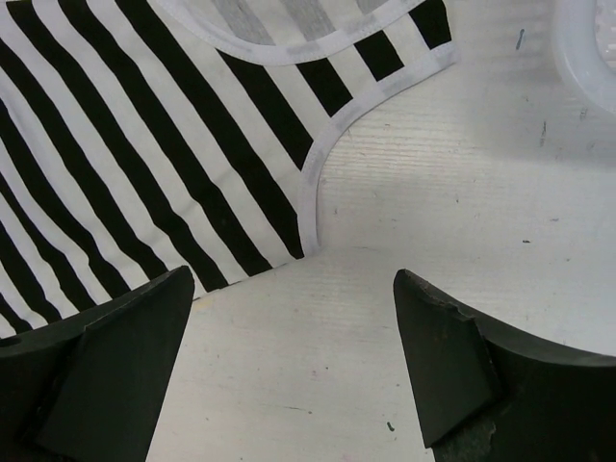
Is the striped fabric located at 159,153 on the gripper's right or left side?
Left.

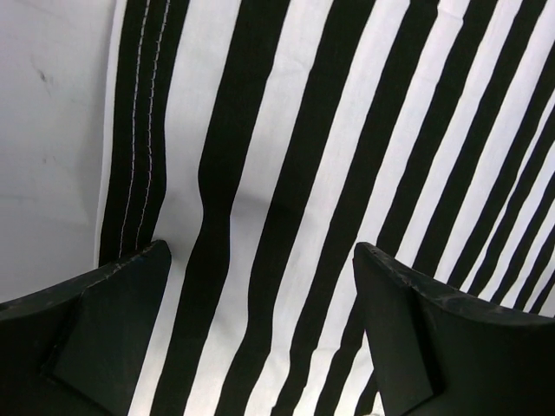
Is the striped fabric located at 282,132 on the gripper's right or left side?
Right.

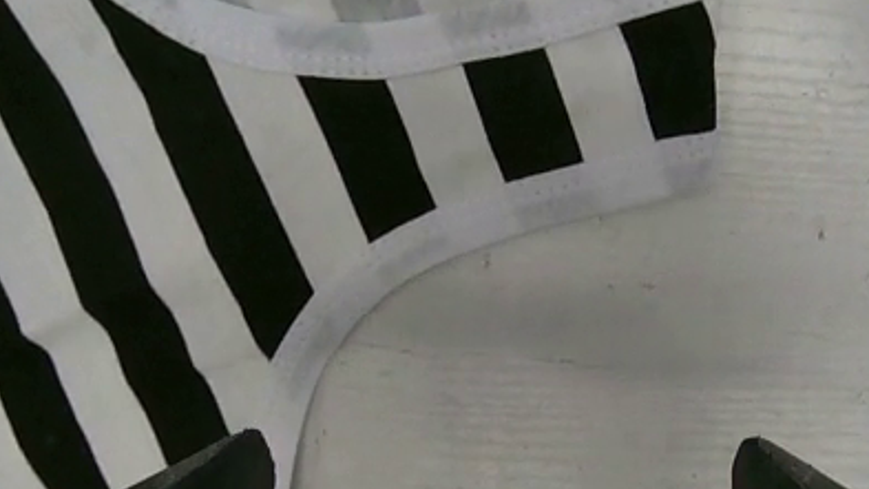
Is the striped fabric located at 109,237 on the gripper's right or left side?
Left.

